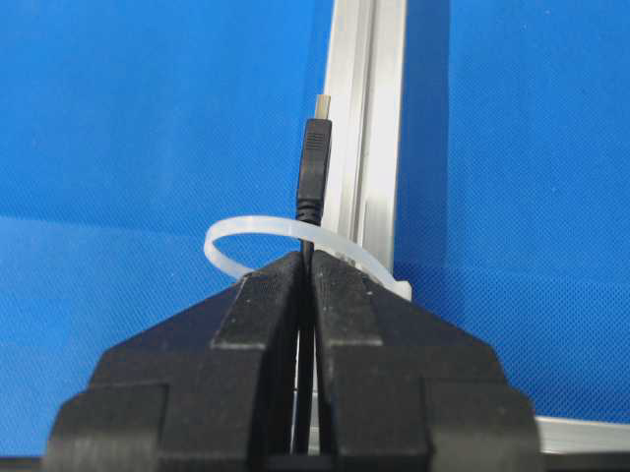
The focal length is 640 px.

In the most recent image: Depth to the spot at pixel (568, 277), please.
9.3 inches.
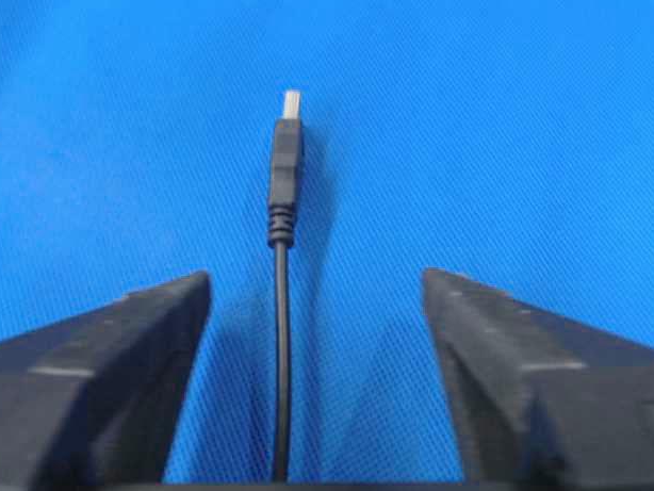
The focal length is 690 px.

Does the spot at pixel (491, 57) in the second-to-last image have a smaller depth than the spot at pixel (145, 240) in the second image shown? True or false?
False.
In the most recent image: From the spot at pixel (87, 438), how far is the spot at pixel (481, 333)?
2.4 inches.
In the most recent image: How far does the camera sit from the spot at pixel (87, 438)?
3.6 inches.
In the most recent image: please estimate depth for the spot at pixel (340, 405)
6.4 inches.
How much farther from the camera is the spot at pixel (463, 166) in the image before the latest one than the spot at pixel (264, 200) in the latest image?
2.7 inches.
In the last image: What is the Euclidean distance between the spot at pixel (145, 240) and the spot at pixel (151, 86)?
2.0 inches.
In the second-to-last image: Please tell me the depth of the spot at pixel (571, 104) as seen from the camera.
10.6 inches.
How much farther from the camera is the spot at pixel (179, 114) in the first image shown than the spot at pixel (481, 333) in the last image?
6.2 inches.
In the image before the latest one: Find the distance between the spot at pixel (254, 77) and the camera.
10.9 inches.
